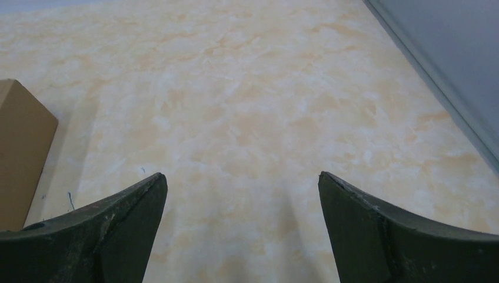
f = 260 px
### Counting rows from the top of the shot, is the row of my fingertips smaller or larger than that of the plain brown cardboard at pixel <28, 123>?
larger

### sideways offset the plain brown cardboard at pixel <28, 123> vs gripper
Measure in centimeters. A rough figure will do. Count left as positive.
20

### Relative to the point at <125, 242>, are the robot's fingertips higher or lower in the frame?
higher

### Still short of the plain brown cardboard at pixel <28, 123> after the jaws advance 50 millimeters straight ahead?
yes

